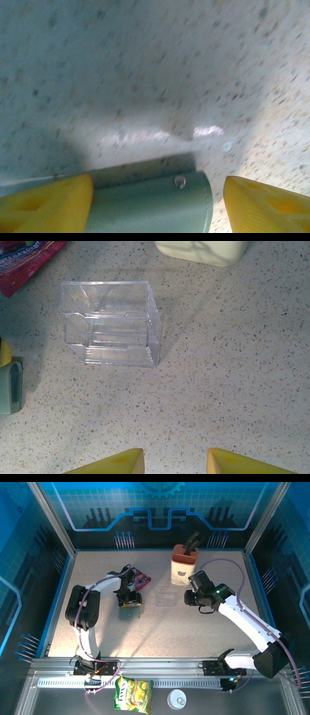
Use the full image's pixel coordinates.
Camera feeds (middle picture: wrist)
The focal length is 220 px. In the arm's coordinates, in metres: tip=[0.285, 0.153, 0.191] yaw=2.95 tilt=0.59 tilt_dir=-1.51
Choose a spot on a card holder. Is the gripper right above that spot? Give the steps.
Card holder: at (4, 387)
Where the gripper would land: (199, 421)
Error right in the image ≈ -0.251 m
Error up in the image ≈ 0.044 m
Image right, in the arm's axes = (cos(yaw), sin(yaw)) = (cos(2.95), sin(2.95)) = (-0.982, 0.190)
Image up, in the arm's axes = (-sin(yaw), cos(yaw)) = (-0.190, -0.982)
Move = error right · image right + error up · image up = -0.251 · (-0.982, 0.190) + 0.044 · (-0.190, -0.982) = (0.238, -0.091) m
Goal = tip + move = (0.285, 0.153) + (0.238, -0.091) = (0.523, 0.062) m
Distance to move = √(0.238² + (-0.091)²) = 0.255 m
Lined up (within 0.02 m)? 0.255 ≥ 0.02, so no
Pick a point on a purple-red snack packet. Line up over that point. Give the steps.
Purple-red snack packet: at (24, 259)
Where the gripper would land: (199, 421)
Error right in the image ≈ -0.219 m
Error up in the image ≈ 0.211 m
Image right, in the arm's axes = (cos(yaw), sin(yaw)) = (cos(2.95), sin(2.95)) = (-0.982, 0.190)
Image up, in the arm's axes = (-sin(yaw), cos(yaw)) = (-0.190, -0.982)
Move = error right · image right + error up · image up = -0.219 · (-0.982, 0.190) + 0.211 · (-0.190, -0.982) = (0.175, -0.249) m
Goal = tip + move = (0.285, 0.153) + (0.175, -0.249) = (0.460, -0.096) m
Distance to move = √(0.175² + (-0.249)²) = 0.304 m
Lined up to begin with (within 0.02 m)? 0.304 ≥ 0.02, so no
